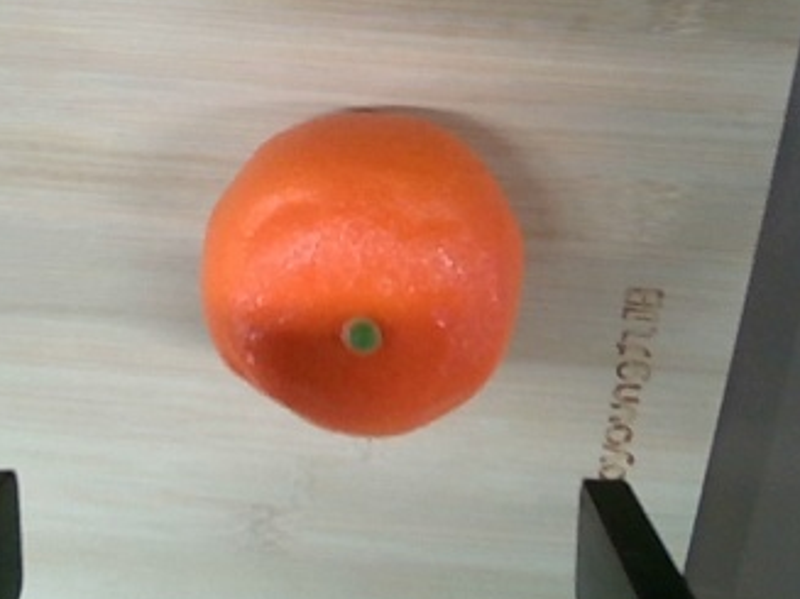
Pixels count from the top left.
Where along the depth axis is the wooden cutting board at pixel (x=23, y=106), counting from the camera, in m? About 0.246 m.
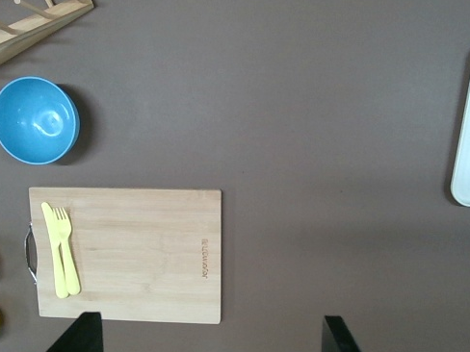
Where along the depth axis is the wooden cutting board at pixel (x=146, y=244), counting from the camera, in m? About 0.641 m.
